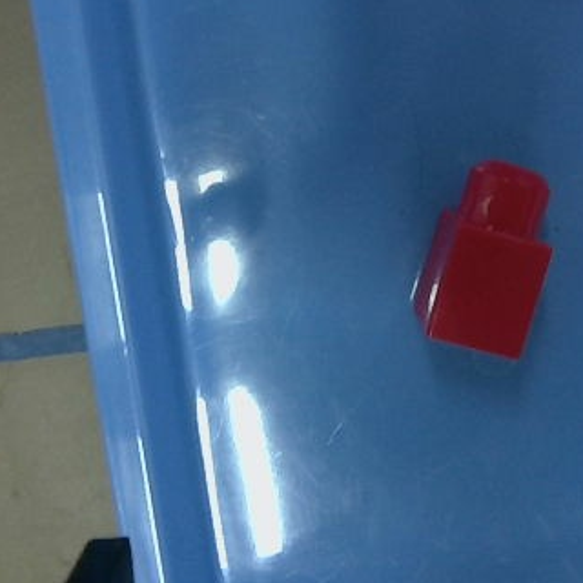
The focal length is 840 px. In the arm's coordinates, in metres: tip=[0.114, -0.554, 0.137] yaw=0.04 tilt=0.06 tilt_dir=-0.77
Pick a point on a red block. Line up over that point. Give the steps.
Red block: at (480, 285)
Going straight down, the gripper lands at: (341, 355)
Offset right in the picture: about 0.041 m
Offset up in the picture: about 0.030 m
Picture right, in the arm's axes = (cos(yaw), sin(yaw)) = (cos(0.04), sin(0.04)) = (0.999, 0.040)
Picture up, in the arm's axes = (-sin(yaw), cos(yaw)) = (-0.040, 0.999)
Move = offset right * picture right + offset up * picture up = 0.041 * (0.999, 0.040) + 0.030 * (-0.040, 0.999) = (0.040, 0.032) m
Goal = tip + move = (0.114, -0.554) + (0.040, 0.032) = (0.154, -0.522) m
Length of the move = sqrt(0.040^2 + 0.032^2) = 0.051 m
Lined up before moving (within 0.02 m)? 0.051 >= 0.02, so no
